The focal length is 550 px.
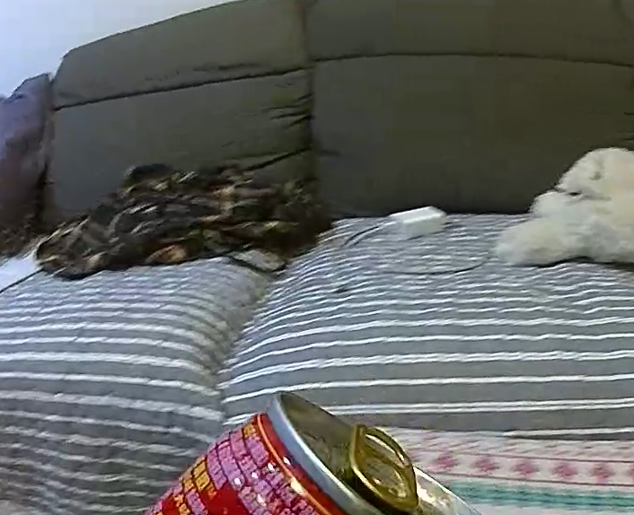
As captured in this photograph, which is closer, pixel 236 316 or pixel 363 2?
pixel 236 316

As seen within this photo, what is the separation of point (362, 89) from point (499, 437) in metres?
0.682

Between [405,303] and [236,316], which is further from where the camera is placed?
[236,316]

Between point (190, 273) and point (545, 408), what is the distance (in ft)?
1.434

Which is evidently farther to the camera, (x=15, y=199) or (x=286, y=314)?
(x=15, y=199)

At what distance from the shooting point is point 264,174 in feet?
3.008

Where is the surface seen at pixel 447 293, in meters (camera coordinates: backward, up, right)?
(-0.522, -0.031, 0.125)

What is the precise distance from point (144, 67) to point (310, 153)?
1.295 feet

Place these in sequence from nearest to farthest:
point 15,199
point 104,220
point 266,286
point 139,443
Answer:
point 139,443, point 266,286, point 104,220, point 15,199

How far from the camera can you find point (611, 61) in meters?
0.832

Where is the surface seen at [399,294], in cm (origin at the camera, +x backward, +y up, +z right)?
(-52.8, -3.4, 7.8)

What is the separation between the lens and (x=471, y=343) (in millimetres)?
439

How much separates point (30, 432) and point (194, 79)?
70.9 cm

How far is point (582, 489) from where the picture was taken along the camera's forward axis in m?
0.319

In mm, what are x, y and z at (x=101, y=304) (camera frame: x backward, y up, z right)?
(-578, -45, -237)

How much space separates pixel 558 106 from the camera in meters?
0.830

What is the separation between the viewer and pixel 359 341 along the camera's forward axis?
0.464 m

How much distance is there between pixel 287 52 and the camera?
0.959 metres

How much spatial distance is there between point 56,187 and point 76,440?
650 mm

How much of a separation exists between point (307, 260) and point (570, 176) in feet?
1.288

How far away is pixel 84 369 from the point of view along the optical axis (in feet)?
1.610

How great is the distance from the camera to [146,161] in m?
0.951

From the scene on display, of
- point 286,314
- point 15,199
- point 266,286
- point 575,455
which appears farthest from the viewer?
point 15,199
